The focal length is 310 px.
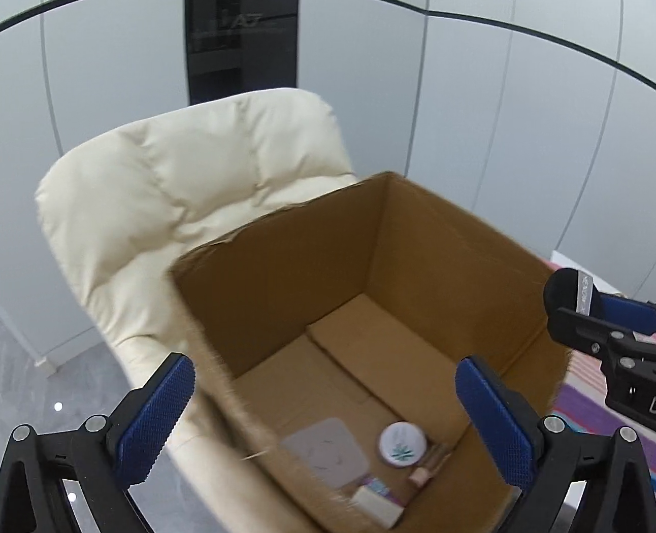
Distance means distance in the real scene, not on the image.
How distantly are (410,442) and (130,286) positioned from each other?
0.374 metres

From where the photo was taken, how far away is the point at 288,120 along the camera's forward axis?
47.0 centimetres

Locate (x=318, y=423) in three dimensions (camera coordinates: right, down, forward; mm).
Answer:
(-10, 175, 316)

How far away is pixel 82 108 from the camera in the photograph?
1.630 ft

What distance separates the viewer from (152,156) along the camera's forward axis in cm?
35.3

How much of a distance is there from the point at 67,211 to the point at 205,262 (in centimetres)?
20.3

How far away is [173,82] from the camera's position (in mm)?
635

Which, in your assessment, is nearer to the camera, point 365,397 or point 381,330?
point 365,397

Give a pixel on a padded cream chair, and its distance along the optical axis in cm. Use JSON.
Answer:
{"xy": [174, 189], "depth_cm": 38.2}

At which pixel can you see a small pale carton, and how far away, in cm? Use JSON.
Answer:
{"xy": [377, 503], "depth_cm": 22.9}

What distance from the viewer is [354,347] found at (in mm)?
420

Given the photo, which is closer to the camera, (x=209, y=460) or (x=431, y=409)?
(x=209, y=460)

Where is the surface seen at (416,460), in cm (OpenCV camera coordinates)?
(10.0, 21.9, 29.3)

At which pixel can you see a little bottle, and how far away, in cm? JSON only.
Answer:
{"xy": [423, 475], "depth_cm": 27.4}

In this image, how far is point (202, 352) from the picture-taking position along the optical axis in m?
0.175

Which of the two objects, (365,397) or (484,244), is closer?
(484,244)

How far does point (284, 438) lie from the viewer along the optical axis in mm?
301

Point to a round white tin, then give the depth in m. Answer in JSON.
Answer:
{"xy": [401, 445], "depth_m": 0.305}

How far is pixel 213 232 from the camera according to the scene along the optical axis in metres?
0.440

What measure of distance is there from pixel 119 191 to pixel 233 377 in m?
0.273

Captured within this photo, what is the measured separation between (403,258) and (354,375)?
170mm
